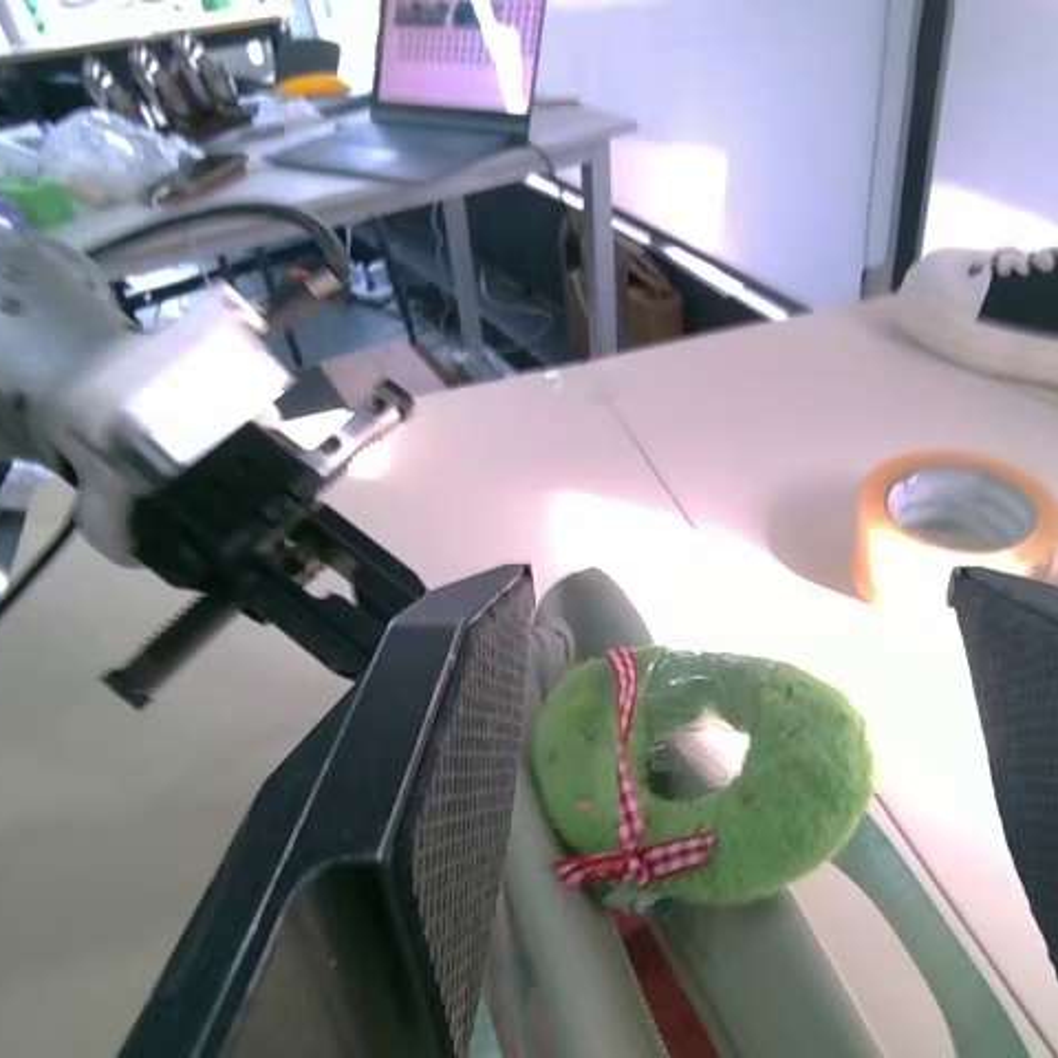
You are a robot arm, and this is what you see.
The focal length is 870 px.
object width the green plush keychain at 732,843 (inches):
3
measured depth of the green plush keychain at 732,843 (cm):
17
